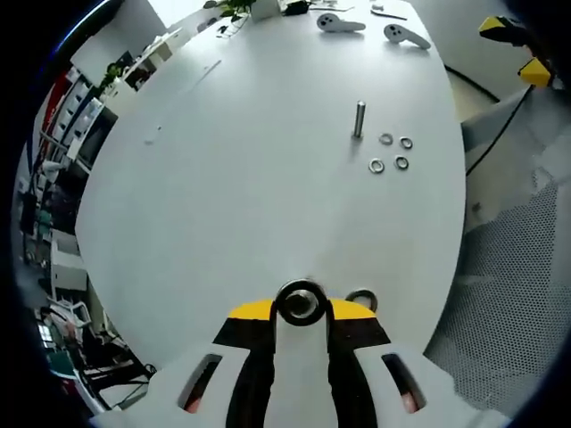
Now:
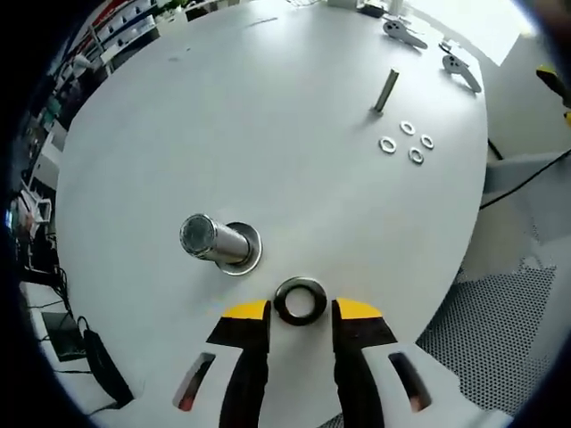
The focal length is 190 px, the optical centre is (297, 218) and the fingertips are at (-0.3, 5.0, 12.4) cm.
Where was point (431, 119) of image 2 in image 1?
[401, 114]
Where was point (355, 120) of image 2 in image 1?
[344, 154]
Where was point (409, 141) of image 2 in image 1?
[392, 150]
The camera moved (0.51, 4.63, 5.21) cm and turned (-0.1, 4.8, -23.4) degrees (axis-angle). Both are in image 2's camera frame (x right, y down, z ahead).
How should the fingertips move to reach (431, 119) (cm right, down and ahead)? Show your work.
Same point in image 1: (401, 114)
Lens distortion: too large to triangulate
Estimated depth ≈ 17.6 cm
Right of the camera ≈ 17.4 cm
Down from the camera ≈ -12.8 cm
From the fingertips = (right, down, depth) - fingertips = (17.4, -12.8, 17.6) - (-0.3, 5.0, 12.4) = (17.7, -17.8, 5.2) cm
Between the fingers? no
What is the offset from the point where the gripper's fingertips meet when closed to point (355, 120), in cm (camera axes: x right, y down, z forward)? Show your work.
Same point in image 1: (344, 154)
Lens distortion: too large to triangulate
Estimated depth ≈ 16.5 cm
Right of the camera ≈ 5.8 cm
Down from the camera ≈ -9.7 cm
From the fingertips = (right, down, depth) - fingertips = (5.8, -9.7, 16.5) - (-0.3, 5.0, 12.4) = (6.1, -14.7, 4.1) cm
Between the fingers? no
